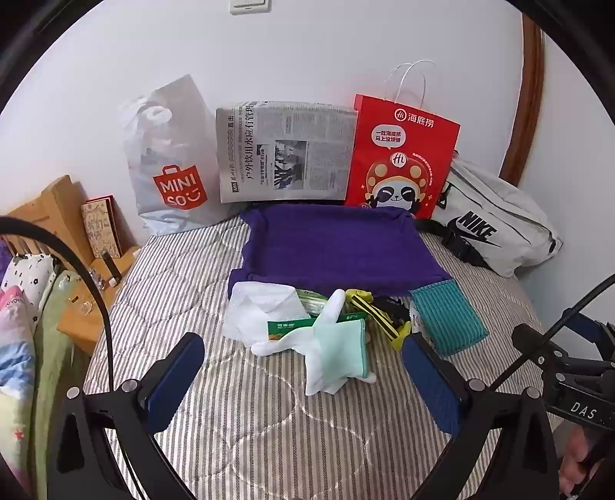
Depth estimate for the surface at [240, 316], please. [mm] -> roughly 285 millimeters
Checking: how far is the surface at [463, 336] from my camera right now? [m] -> roughly 0.26 meters
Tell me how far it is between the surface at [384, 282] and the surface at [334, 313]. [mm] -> roughly 128 millimeters
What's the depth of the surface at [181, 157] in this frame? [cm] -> roughly 32 centimeters
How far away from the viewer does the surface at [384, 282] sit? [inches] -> roughly 14 inches
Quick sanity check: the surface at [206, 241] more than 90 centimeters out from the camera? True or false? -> false
